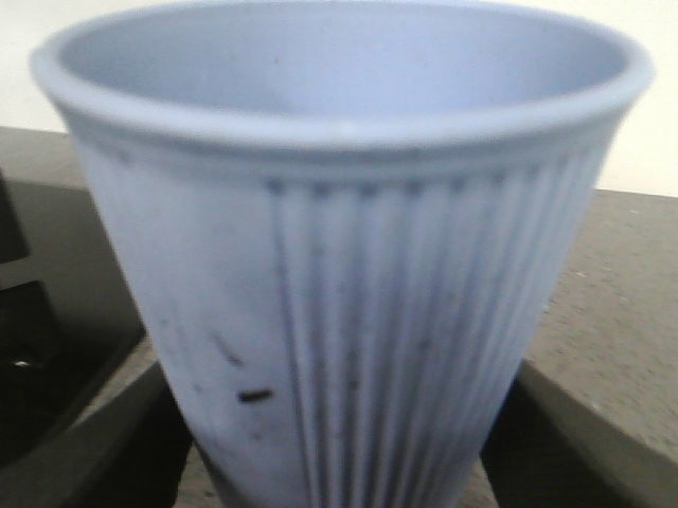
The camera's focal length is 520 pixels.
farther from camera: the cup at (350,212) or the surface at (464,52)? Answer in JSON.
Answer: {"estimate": "surface at (464,52)"}
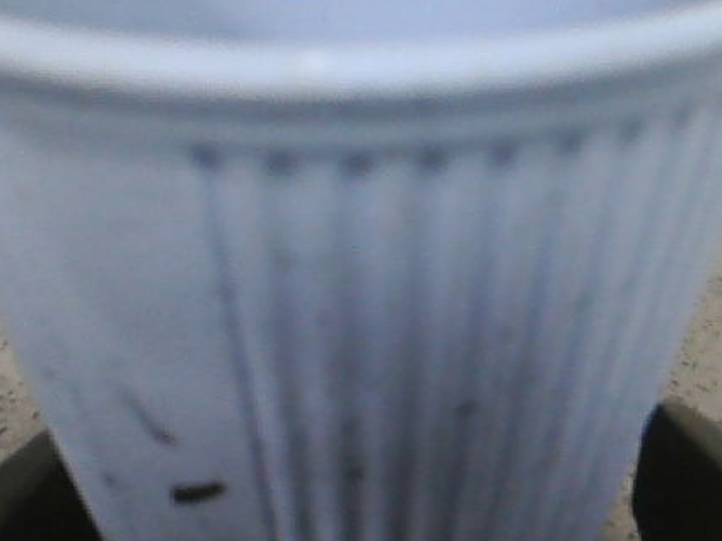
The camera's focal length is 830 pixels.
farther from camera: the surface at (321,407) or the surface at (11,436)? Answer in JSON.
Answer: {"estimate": "surface at (11,436)"}
